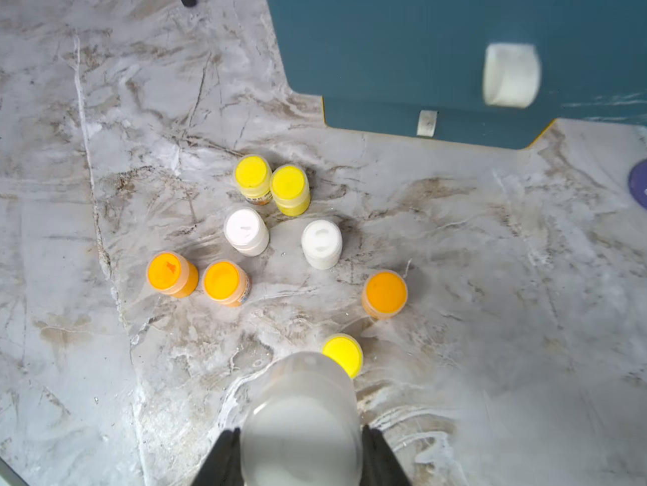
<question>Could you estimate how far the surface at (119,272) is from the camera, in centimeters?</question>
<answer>31.0 cm</answer>
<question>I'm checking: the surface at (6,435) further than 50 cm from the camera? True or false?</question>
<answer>false</answer>
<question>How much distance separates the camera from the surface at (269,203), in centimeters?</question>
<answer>32.4 cm</answer>
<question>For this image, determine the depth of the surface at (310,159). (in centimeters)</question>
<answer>33.5 cm</answer>
